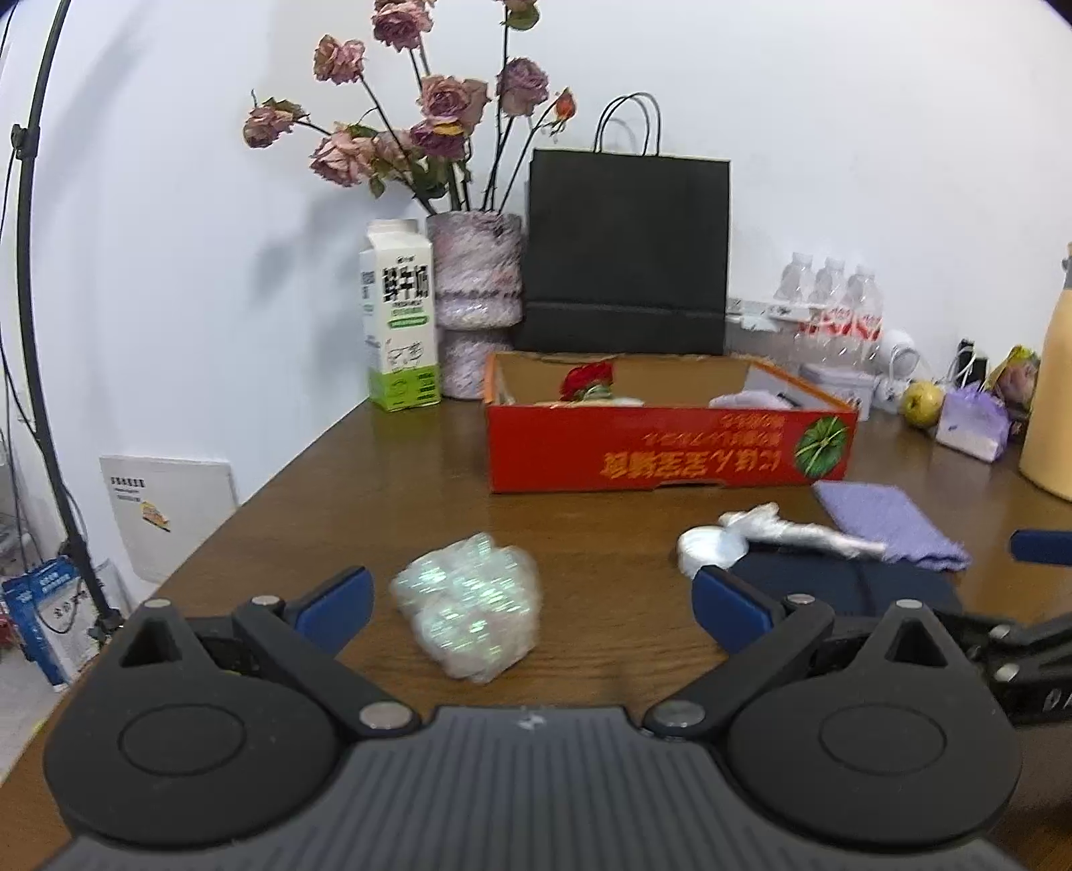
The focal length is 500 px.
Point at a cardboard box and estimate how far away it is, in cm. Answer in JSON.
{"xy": [545, 443], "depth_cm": 36.3}
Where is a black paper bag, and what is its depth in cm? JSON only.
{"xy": [627, 255], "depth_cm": 56.7}
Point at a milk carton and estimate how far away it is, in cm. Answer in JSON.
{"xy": [396, 261], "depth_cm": 53.0}
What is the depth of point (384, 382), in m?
0.569
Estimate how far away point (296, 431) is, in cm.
78.3
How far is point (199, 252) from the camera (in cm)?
67.7
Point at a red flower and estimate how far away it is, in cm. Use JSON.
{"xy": [586, 376], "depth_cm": 42.5}
